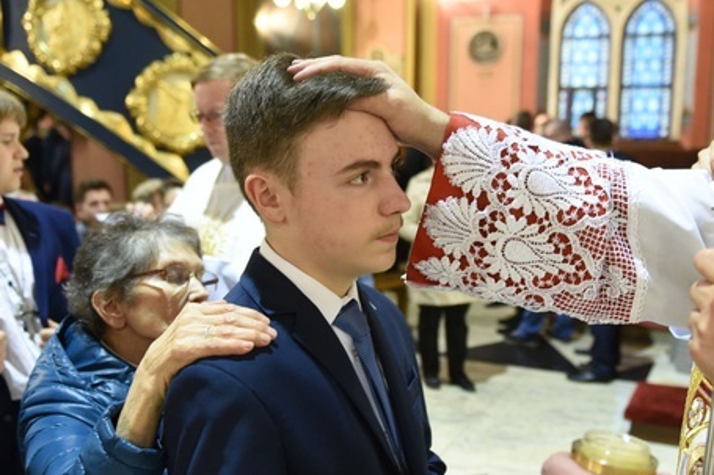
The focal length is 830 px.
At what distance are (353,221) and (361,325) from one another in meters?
0.18

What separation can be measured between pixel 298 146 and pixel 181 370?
37cm

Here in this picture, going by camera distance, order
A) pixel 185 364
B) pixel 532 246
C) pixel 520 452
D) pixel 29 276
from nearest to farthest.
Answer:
1. pixel 185 364
2. pixel 532 246
3. pixel 29 276
4. pixel 520 452

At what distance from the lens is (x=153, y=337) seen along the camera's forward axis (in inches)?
74.2

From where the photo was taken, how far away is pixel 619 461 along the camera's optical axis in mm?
865

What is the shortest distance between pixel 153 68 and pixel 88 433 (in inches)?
164

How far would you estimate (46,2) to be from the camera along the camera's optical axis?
5604 millimetres

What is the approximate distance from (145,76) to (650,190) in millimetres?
4594

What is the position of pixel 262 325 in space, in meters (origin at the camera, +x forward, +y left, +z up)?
(1.15, 0.13, -0.12)

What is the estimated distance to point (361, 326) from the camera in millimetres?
1329

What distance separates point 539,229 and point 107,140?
4670 mm

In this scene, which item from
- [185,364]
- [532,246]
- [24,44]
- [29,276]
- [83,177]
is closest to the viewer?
[185,364]

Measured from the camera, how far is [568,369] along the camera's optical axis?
6569 millimetres

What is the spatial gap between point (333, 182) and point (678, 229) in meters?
0.60

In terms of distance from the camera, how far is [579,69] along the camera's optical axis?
13371mm

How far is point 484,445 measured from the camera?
4.82 meters

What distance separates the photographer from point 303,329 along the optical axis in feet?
3.93

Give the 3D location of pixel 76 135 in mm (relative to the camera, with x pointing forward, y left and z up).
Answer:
(7161, 2388, 859)

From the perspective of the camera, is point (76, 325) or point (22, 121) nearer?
point (76, 325)

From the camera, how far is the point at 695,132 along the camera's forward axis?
12396 millimetres

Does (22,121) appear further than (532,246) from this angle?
Yes

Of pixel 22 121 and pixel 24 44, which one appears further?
pixel 24 44

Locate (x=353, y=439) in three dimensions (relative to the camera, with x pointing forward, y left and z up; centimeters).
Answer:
(115, 0, -29)
